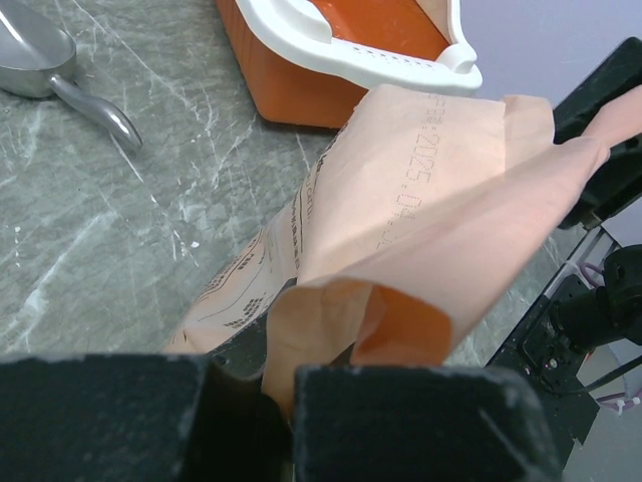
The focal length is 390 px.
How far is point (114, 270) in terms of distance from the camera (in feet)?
0.99

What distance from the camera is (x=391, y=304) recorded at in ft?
0.25

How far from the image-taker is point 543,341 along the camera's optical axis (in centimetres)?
45.5

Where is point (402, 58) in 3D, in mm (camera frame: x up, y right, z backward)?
(188, 84, -397)

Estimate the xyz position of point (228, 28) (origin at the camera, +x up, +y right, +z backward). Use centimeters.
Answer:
(25.8, -11.0, -46.8)

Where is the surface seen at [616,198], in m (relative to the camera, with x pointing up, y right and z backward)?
(0.029, 0.191, -0.249)

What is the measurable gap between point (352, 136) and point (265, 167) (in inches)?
11.18

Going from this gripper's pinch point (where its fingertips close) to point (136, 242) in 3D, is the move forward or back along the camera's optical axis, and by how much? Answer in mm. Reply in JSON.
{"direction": "forward", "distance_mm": 172}

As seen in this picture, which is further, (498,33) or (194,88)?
(498,33)

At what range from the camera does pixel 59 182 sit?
31.9 cm

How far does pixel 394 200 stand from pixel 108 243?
27.2 cm

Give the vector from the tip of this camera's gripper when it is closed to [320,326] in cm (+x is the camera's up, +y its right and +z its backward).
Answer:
(0.0, 0.6, 6.5)

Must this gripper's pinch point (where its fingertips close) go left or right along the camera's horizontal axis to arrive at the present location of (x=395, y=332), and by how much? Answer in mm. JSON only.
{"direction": "right", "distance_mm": 21}

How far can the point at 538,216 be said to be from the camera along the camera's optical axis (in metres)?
0.09

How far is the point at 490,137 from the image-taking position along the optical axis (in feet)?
0.45

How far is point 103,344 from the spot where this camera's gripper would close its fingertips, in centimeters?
19.9

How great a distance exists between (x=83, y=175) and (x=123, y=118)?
61mm

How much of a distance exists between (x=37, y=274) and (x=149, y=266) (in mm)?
75

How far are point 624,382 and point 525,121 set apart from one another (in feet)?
1.69

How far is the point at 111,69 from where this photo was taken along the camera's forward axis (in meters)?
0.40

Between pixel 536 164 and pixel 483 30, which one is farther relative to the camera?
pixel 483 30

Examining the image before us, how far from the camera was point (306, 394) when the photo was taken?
33 millimetres

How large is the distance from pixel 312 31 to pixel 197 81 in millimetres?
175

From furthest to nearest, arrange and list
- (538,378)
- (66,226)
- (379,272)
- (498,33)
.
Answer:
1. (498,33)
2. (538,378)
3. (66,226)
4. (379,272)

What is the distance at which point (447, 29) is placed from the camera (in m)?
0.46

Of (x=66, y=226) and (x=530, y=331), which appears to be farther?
(x=530, y=331)

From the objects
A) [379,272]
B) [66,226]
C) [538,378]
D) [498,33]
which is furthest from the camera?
[498,33]
